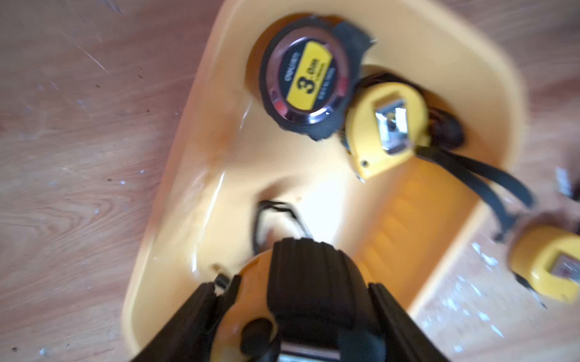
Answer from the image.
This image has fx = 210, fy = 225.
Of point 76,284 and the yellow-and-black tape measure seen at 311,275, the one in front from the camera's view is the yellow-and-black tape measure seen at 311,275.
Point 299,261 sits 7.9 centimeters from the camera.
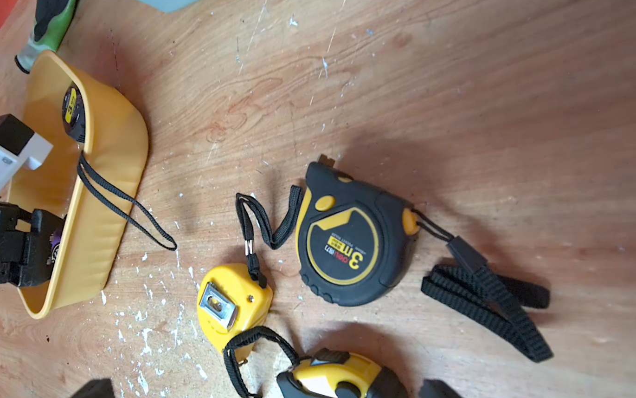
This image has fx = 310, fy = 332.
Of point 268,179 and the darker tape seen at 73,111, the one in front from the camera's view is point 268,179.
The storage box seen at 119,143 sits 26.4 centimeters from the camera.
